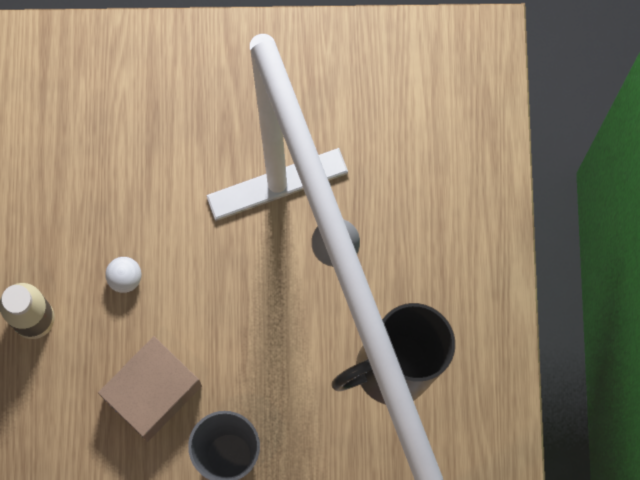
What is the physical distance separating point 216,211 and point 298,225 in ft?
0.308

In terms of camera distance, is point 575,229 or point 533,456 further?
point 575,229

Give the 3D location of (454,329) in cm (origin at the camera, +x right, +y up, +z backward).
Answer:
(15.0, -10.0, -193.3)

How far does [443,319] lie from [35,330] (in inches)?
22.85

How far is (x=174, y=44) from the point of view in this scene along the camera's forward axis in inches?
79.18

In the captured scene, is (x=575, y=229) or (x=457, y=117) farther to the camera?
(x=575, y=229)

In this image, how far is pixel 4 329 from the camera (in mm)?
1935

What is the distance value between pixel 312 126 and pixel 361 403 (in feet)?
1.063

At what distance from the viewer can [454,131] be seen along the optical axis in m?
1.986

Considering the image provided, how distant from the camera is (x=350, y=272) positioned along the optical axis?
1.457 metres

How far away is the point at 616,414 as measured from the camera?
2432 millimetres

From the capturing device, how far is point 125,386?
1868 mm

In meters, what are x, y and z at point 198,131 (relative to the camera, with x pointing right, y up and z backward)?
(-0.139, 0.124, -1.987)

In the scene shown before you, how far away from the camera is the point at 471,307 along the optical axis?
193.9 centimetres

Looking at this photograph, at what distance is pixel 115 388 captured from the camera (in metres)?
1.867

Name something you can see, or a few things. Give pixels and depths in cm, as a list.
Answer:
- bottle (27, 311): 184.4 cm
- mug (413, 349): 157.5 cm

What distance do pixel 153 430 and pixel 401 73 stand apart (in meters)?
0.500

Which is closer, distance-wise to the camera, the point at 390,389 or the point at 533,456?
the point at 390,389
